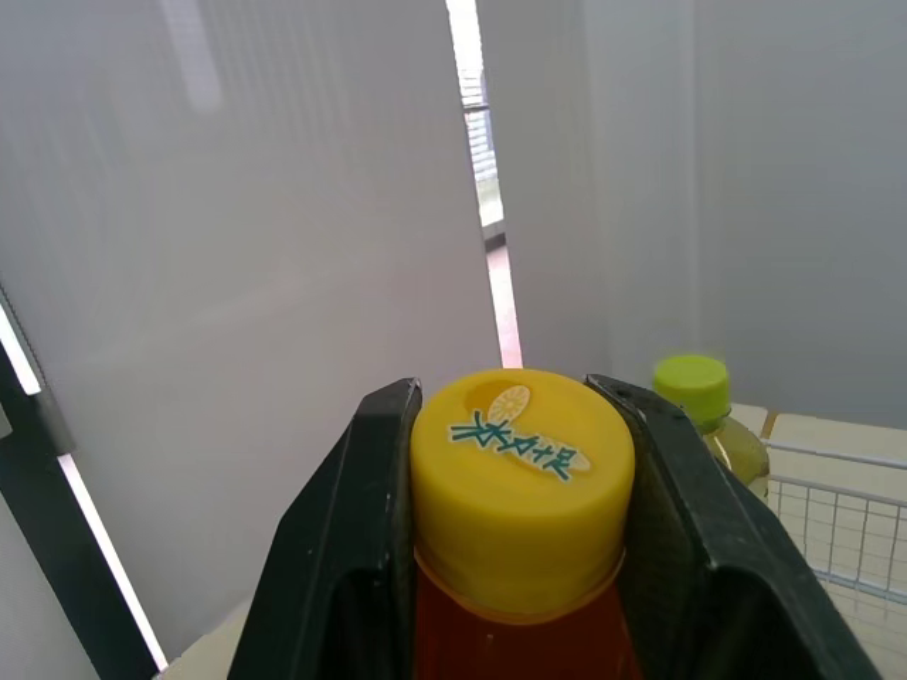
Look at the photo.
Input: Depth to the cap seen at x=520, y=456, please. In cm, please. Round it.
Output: I'd say 7 centimetres.
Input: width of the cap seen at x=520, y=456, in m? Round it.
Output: About 0.03 metres across.
